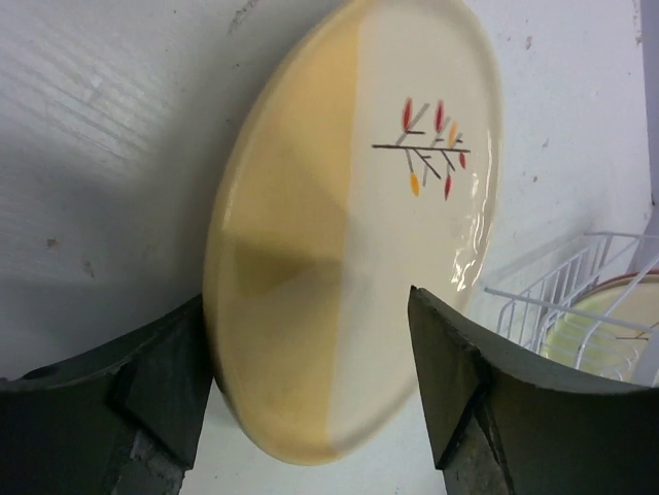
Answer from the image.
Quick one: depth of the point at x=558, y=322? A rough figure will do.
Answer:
429 millimetres, roughly.
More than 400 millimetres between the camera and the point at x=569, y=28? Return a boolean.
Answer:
false
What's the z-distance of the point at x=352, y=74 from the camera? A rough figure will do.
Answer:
About 157 millimetres.
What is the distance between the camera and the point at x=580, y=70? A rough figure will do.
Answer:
Its depth is about 316 millimetres.
